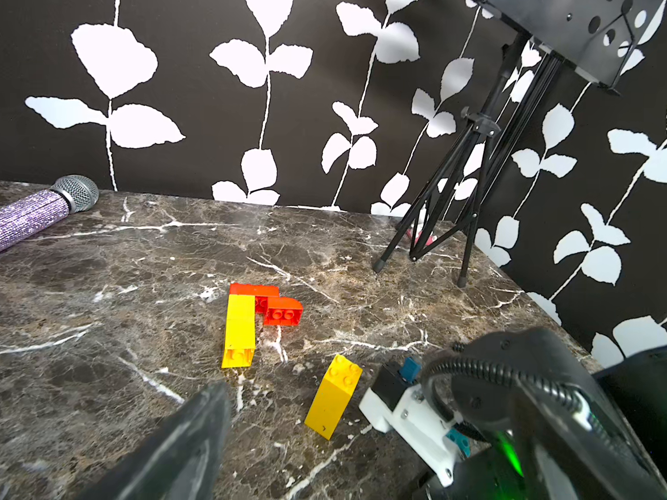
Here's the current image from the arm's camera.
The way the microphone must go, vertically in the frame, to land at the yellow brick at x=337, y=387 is down.
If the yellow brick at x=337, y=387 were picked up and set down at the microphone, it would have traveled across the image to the left.
